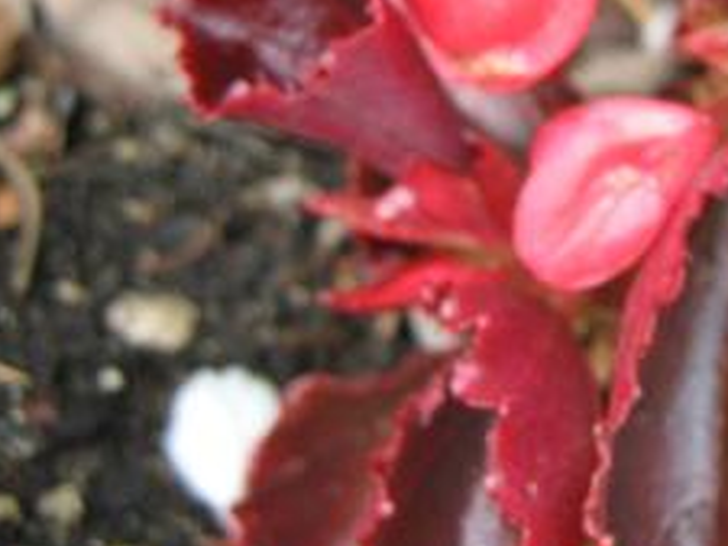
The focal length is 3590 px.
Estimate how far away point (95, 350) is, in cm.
28.8
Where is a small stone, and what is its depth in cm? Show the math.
Position in the image: (218, 431)
Endpoints: (202, 499), (234, 366)
Size in pixels = sqrt((234 - 202)**2 + (499 - 366)**2) = 137 px
True size ~ 1.1 cm
Distance from the camera = focal length * true size / size in pixels = 3590 * 1.1 / 137 = 28.8 cm
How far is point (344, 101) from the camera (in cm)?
25.6
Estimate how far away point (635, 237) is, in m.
0.252
